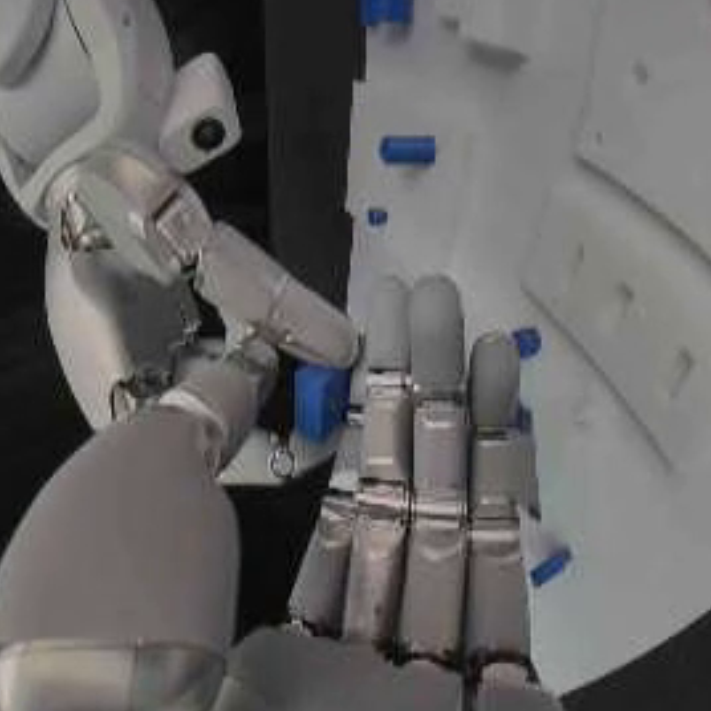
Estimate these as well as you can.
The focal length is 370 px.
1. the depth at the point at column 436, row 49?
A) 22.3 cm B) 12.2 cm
A)
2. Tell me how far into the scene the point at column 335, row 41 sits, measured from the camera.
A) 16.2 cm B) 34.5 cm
B)
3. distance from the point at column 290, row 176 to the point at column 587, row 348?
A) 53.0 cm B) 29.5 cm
A)
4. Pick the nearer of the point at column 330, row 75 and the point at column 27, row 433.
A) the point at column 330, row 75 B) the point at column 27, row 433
A)
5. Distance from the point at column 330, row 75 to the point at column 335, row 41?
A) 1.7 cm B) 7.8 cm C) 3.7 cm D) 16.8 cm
C)
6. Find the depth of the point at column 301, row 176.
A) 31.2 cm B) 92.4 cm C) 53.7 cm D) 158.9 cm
C)
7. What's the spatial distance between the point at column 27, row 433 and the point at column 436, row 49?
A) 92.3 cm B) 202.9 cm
A)
